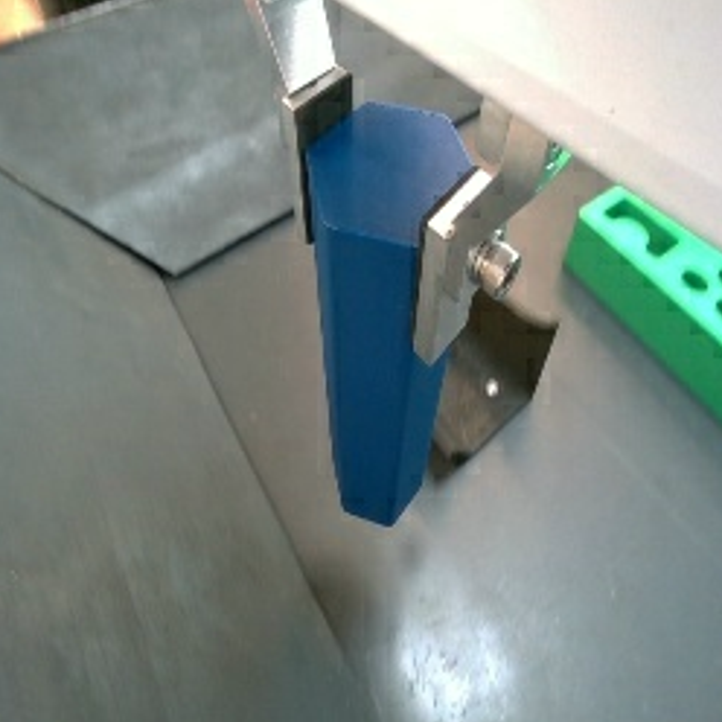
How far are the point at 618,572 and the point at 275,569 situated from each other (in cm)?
24.3

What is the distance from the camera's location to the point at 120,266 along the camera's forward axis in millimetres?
429

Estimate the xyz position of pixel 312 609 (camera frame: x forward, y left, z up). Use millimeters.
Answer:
(300, 32, -124)

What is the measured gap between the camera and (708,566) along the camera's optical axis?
326 mm

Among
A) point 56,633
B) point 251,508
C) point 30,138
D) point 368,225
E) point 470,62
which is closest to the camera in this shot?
point 470,62

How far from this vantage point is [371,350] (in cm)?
14.7

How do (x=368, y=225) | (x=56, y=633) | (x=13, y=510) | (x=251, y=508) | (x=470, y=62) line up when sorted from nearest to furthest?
(x=470, y=62)
(x=368, y=225)
(x=56, y=633)
(x=13, y=510)
(x=251, y=508)

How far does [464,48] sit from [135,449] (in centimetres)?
28.4

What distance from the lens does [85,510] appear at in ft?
0.800

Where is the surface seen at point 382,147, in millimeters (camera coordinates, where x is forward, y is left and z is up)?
(131, -6, 47)

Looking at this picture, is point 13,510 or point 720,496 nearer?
point 13,510

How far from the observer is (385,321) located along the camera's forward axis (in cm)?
13.6

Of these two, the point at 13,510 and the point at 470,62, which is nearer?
the point at 470,62

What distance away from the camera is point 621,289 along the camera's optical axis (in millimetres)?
426

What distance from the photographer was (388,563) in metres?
0.331

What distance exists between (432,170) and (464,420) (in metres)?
0.272

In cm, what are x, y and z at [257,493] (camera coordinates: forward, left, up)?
(34.0, 7.8, -7.5)

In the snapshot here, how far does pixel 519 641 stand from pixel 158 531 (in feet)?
0.780

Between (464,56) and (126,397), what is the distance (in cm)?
30.9

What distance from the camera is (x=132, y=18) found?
0.454m

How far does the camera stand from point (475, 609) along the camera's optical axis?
0.314 meters

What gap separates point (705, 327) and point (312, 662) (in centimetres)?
36.1

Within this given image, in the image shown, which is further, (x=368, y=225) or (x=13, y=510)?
(x=13, y=510)
